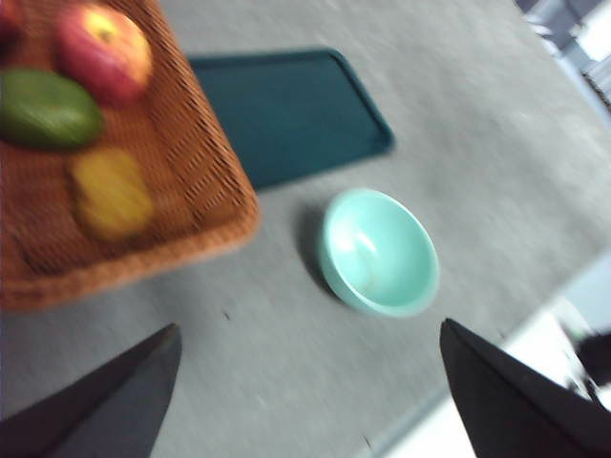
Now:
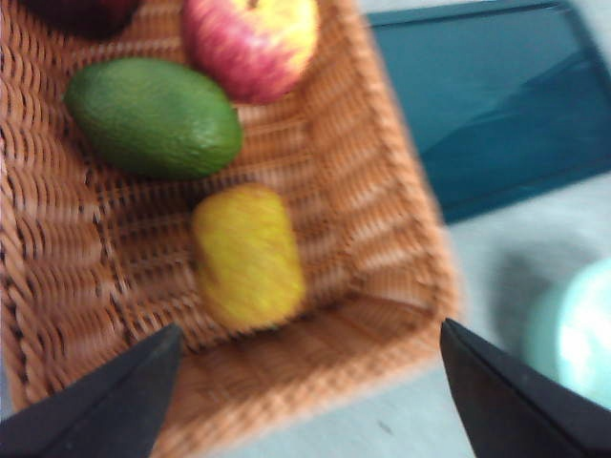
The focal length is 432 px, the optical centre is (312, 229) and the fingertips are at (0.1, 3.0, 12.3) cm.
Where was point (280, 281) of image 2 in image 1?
[137, 202]
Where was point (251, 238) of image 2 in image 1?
[114, 174]
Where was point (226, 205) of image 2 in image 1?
[95, 158]
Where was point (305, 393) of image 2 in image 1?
[152, 256]
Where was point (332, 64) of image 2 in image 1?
[166, 80]
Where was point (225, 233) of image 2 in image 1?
[95, 172]
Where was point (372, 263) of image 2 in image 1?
[207, 203]
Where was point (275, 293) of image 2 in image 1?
[133, 209]
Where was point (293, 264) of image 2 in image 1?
[145, 193]
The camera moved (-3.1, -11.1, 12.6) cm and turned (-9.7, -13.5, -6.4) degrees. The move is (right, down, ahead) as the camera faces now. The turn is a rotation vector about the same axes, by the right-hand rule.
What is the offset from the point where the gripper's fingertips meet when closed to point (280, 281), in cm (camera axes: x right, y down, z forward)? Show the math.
Same point in image 1: (137, 202)
Lens distortion: small
With the camera's turn undone = (137, 202) rotated by (9.7, 13.5, 6.4) degrees = (252, 118)
Disparity in y = 118 − 281 = -163 px
Pixels from centre = 118 − 229 = -111 px
Depth = (focal length × move down − pixels from centre × move ahead) ÷ disparity = (432 × (-11.1) − (-111) × 12.6) ÷ (-163) = (-4795.2 − (-1398.6)) ÷ (-163) = -3396.6 ÷ (-163) = 20.8 cm
Right of the camera = (x − centre x) × depth ÷ focal length = (280 − 312) × 20.8 ÷ 432 = -1.5 cm
Down from the camera = (y − centre y) × depth ÷ focal length = (281 − 229) × 20.8 ÷ 432 = 2.5 cm
From the fingertips = (right, down, depth) − fingertips = (-1.5, 2.5, 20.8) − (0.1, 3.0, 12.3) = (-1.6, -0.5, 8.5) cm
Between the fingers? no
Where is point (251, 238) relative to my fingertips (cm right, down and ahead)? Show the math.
Same point in image 1: (114, 174)
Lens distortion: small
With the camera's turn undone = (114, 174) rotated by (9.7, 13.5, 6.4) degrees = (233, 88)
Disparity in y = 88 − 238 = -150 px
Pixels from centre = 88 − 229 = -141 px
Depth = (focal length × move down − pixels from centre × move ahead) ÷ disparity = (432 × (-11.1) − (-141) × 12.6) ÷ (-150) = (-4795.2 − (-1776.6)) ÷ (-150) = -3018.6 ÷ (-150) = 20.1 cm
Right of the camera = (x − centre x) × depth ÷ focal length = (251 − 312) × 20.1 ÷ 432 = -2.8 cm
Down from the camera = (y − centre y) × depth ÷ focal length = (238 − 229) × 20.1 ÷ 432 = 0.4 cm
From the fingertips = (right, down, depth) − fingertips = (-2.8, 0.4, 20.1) − (0.1, 3.0, 12.3) = (-2.9, -2.6, 7.8) cm
Between the fingers? no
